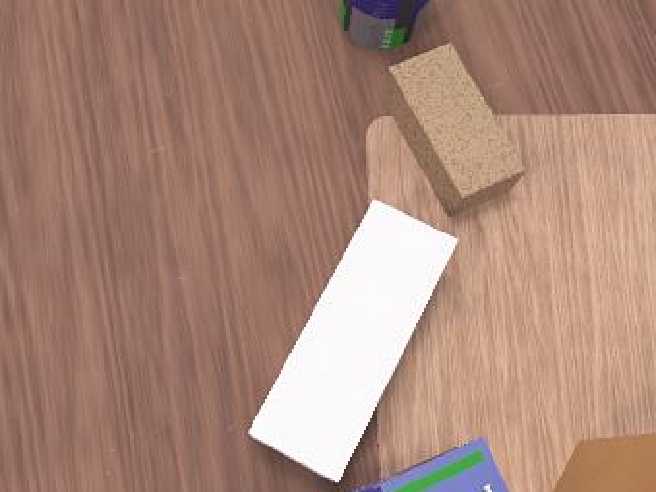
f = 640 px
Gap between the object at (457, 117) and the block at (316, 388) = 2.9 cm
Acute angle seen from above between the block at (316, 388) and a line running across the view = 63°
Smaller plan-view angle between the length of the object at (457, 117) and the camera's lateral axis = 65°
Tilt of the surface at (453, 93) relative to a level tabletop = 0°
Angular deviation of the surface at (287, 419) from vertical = 90°
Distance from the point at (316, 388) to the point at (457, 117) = 17.0 cm
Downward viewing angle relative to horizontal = 70°
